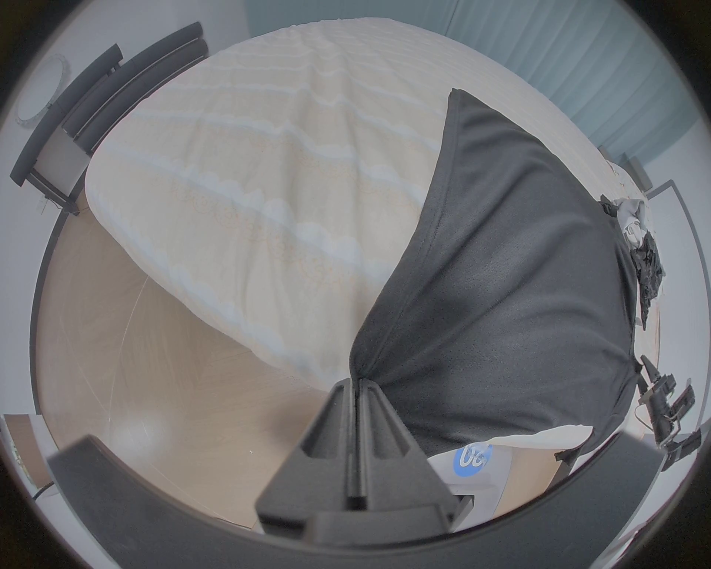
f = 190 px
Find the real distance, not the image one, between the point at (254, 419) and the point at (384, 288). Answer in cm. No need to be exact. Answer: 58cm.
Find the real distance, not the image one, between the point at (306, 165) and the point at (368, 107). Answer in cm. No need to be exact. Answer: 11cm.
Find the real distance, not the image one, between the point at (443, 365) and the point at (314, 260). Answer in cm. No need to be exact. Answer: 11cm.
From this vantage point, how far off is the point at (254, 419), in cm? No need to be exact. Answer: 43cm.
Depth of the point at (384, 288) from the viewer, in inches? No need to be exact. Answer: 5in.
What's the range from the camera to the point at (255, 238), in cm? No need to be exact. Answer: 12cm.
